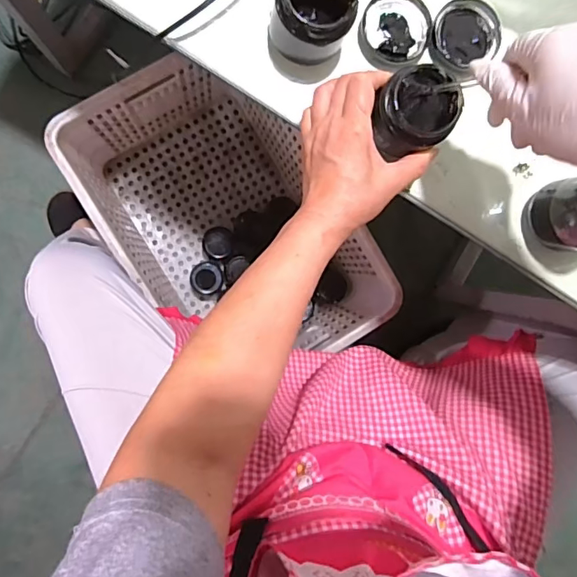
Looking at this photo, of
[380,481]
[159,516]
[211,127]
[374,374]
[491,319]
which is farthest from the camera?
[211,127]

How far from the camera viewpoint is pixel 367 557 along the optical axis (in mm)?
320

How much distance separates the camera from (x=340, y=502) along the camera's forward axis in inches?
18.59

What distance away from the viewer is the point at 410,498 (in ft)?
1.687

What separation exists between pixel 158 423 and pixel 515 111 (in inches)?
11.42

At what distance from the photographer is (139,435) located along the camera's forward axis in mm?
291

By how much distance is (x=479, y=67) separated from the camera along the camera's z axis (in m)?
0.332

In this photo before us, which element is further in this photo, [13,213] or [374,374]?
[13,213]

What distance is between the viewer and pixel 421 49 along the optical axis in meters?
0.447

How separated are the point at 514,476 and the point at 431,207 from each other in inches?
12.97

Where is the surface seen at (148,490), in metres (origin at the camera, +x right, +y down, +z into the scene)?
(-0.074, 0.106, 0.263)

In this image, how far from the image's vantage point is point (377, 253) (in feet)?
2.574

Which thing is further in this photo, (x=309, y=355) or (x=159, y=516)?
(x=309, y=355)

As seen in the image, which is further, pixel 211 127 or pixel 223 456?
pixel 211 127

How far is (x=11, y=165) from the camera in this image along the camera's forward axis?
3.213ft

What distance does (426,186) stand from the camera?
1.499ft

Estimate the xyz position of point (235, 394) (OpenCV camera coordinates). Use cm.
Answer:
(-3.4, 6.8, 31.9)

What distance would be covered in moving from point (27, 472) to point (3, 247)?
46.2 centimetres

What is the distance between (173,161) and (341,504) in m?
0.760

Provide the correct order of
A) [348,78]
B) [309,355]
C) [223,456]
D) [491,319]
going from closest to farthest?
[223,456], [348,78], [309,355], [491,319]

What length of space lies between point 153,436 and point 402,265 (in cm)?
88.4

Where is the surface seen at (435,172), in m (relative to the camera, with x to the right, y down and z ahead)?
(0.138, -0.109, 0.455)

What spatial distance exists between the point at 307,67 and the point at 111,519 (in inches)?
15.24
